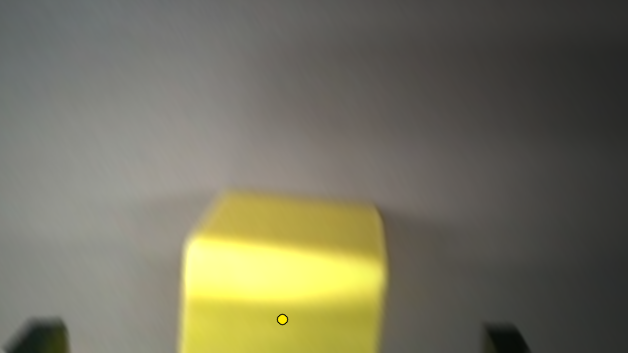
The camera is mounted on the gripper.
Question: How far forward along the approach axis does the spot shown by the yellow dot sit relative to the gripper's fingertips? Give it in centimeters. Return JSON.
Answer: {"estimate_cm": 0.5}

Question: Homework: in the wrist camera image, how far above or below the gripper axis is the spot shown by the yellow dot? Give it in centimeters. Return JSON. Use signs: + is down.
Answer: {"down_cm": -0.4}

